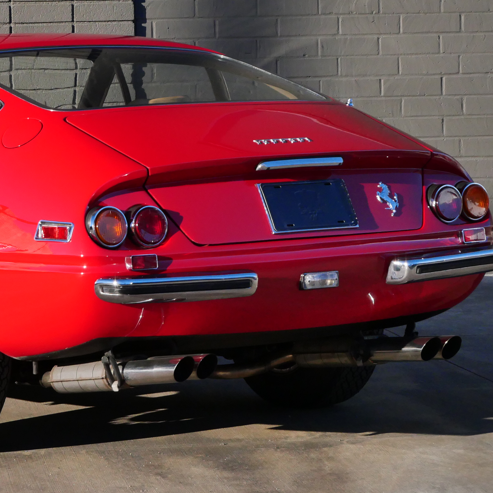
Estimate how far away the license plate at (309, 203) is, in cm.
701.3
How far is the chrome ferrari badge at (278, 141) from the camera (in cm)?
691.7
